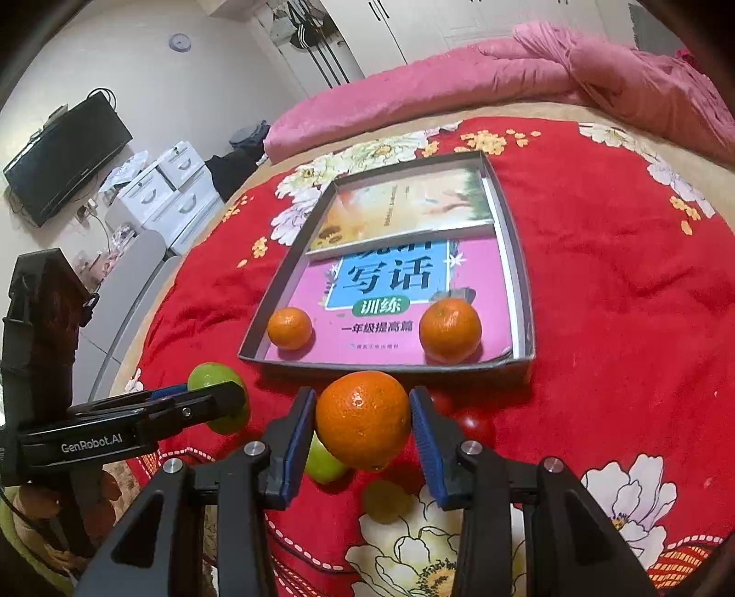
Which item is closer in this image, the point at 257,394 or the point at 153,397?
the point at 153,397

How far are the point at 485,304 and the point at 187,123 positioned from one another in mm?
2391

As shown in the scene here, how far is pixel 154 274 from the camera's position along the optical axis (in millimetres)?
1027

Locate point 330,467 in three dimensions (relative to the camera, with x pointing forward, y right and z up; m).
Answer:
(0.158, -0.022, -0.091)

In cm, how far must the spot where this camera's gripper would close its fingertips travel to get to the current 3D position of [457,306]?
8.3

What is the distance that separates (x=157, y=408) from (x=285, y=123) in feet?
2.99

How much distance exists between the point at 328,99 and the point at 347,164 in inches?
17.60

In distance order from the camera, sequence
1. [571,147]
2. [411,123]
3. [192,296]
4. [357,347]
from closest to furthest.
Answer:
1. [357,347]
2. [571,147]
3. [192,296]
4. [411,123]

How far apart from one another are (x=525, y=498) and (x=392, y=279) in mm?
211

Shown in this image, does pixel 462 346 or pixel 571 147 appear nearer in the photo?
pixel 462 346

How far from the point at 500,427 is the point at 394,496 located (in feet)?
0.26

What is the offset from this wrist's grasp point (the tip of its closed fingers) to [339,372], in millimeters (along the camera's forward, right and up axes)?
(58, -18, 2)

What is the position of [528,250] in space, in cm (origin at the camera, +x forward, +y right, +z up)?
(20.8, 14.1, 6.1)

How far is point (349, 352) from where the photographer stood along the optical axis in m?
0.22

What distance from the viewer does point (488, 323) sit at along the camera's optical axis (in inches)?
7.46

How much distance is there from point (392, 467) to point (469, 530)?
124 mm

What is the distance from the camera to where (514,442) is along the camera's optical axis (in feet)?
0.45

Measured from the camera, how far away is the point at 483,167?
0.29m

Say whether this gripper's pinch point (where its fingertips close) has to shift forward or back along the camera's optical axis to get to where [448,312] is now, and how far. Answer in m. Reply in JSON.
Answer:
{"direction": "forward", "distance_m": 0.039}

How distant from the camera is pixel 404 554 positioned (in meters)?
0.12

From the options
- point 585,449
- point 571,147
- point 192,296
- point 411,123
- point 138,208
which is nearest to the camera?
point 585,449

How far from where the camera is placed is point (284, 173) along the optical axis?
552 millimetres

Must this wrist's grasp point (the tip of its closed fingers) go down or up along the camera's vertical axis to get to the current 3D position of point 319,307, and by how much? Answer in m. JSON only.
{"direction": "up", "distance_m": 0.049}

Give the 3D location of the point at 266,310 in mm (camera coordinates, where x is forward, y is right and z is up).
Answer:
(262, -95, 11)

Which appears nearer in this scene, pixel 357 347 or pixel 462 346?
pixel 462 346

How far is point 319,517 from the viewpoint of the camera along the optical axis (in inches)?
6.20

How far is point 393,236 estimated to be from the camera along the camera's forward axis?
10.56 inches
